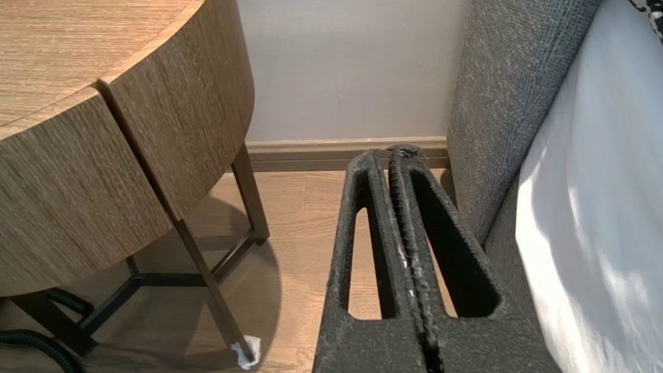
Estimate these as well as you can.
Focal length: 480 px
Of the surface at [484, 161] and the surface at [160, 368], the one with the larger depth is the surface at [160, 368].
The distance separating the surface at [122, 151] and the surface at [29, 226] is roughly 3 inches.
The camera is separated from the surface at [288, 339] by 36 inches.
